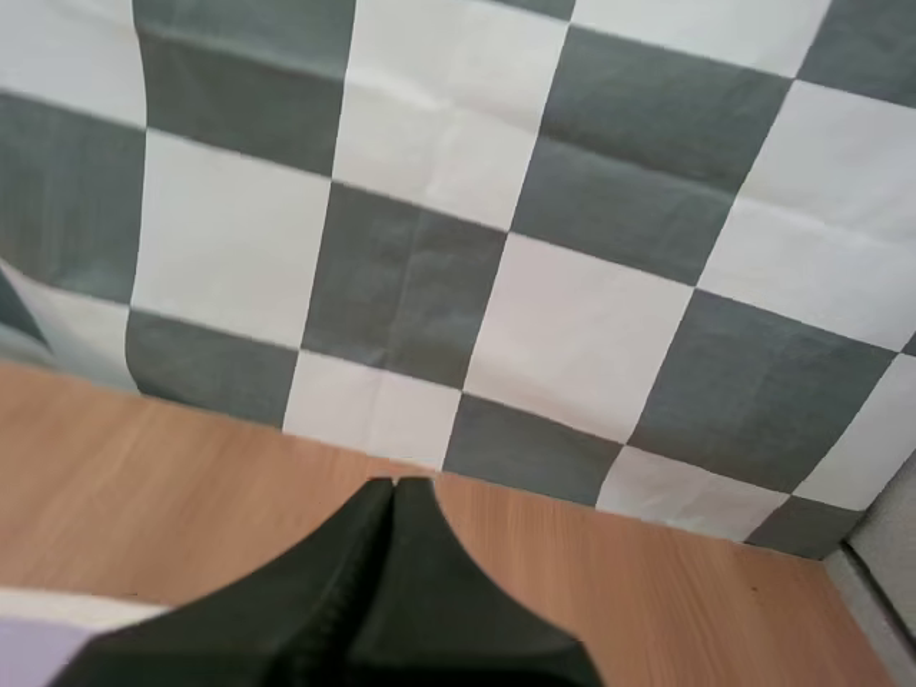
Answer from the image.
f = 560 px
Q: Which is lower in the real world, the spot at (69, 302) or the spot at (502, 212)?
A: the spot at (69, 302)
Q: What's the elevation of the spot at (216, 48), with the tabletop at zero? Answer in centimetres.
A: 30.4 cm
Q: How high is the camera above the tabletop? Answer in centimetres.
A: 37.3 cm
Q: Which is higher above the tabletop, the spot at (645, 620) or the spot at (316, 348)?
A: the spot at (316, 348)
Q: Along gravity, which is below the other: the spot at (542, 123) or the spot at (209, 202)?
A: the spot at (209, 202)
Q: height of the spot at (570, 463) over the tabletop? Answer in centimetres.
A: 4.2 cm
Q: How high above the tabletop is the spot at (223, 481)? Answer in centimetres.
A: 0.0 cm
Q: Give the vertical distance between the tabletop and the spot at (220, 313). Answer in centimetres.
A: 9.1 cm
